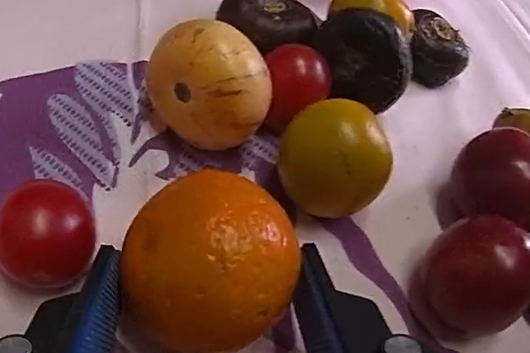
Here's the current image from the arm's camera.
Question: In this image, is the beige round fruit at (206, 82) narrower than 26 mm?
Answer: no

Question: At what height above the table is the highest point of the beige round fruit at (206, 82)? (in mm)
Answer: approx. 37 mm

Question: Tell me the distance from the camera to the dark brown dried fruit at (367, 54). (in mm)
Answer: approx. 168 mm

